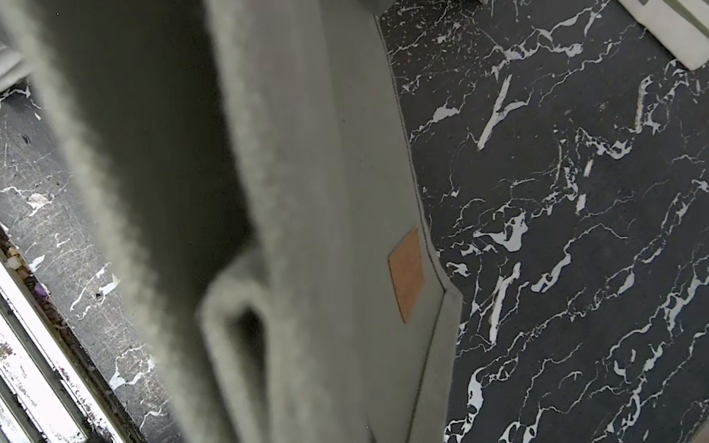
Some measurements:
- Estimate the distance that separates the spot at pixel (558, 83) and the spot at pixel (14, 126). Measure in centimetres. Roughly is fine.
= 49
- Estimate the distance that separates the spot at pixel (678, 421) and the spot at pixel (708, 385). Measure in centimetres. Roughly is fine.
= 5
- Estimate the distance that separates the spot at pixel (491, 426) and the spot at pixel (620, 20). Measure in centimetres. Roughly is fine.
= 41
- i need the depth for the spot at pixel (620, 20)
Measure in centimetres. Roughly is fine.
= 44
- How much depth separates the spot at pixel (14, 126) from the spot at pixel (558, 83)? Measure in centimetres. Roughly is fine.
= 12
- Which is at a greater distance from the camera, the spot at pixel (708, 385) or the spot at pixel (491, 426)?
= spot at pixel (708, 385)
- Say the depth of the spot at pixel (621, 152). Measure in centimetres. Roughly is fine.
= 43
